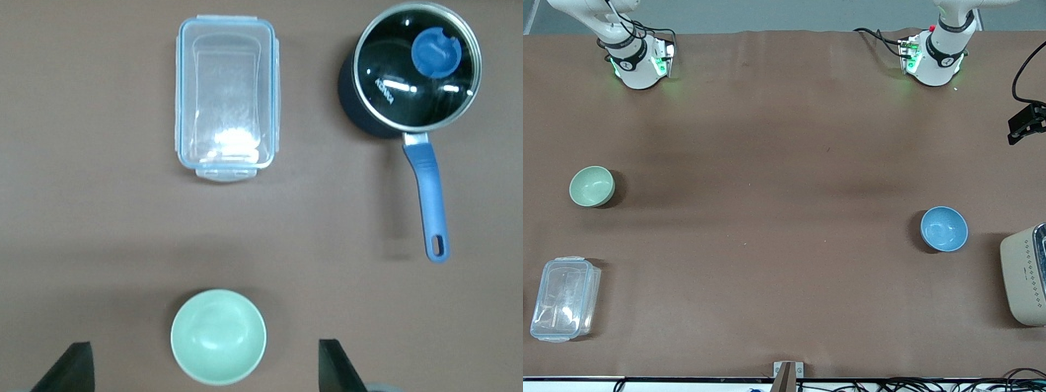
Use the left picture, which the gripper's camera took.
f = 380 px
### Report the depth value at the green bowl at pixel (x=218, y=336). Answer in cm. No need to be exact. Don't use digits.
Fifty-nine centimetres

